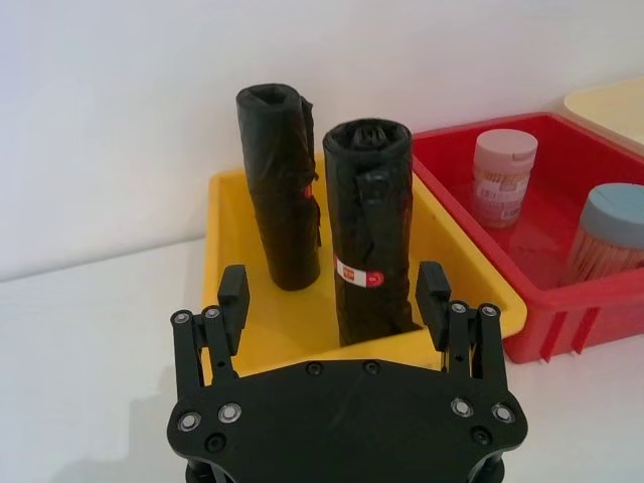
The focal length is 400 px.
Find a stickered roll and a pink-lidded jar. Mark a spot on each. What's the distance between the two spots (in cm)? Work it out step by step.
Stickered roll: pixel (367, 231), depth ≈ 19.1 cm
Pink-lidded jar: pixel (505, 176), depth ≈ 34.0 cm
Difference across the image ≈ 14.6 cm
Depth difference = 34.0 − 19.1 = 14.9 cm
Straight-line distance = √(difference across the image² + depth difference²) = √(14.6² + 14.9²) = 20.9 cm
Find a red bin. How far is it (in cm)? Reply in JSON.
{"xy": [543, 337], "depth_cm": 25.0}
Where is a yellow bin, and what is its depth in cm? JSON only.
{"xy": [223, 215], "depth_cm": 34.0}
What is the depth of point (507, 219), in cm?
36.8
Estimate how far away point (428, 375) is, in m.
0.114
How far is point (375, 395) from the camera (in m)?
0.108
